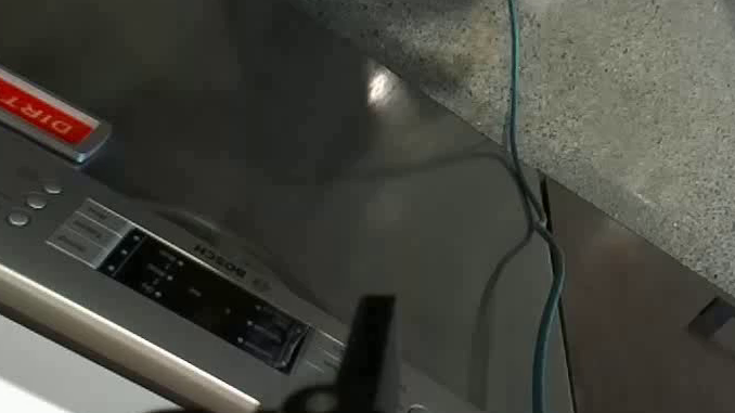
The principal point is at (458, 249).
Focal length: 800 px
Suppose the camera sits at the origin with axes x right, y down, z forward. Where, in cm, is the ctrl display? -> (-18.1, 0.8, 45.6)
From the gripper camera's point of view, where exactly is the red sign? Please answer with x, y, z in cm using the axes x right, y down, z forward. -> (-28.6, -9.8, 51.0)
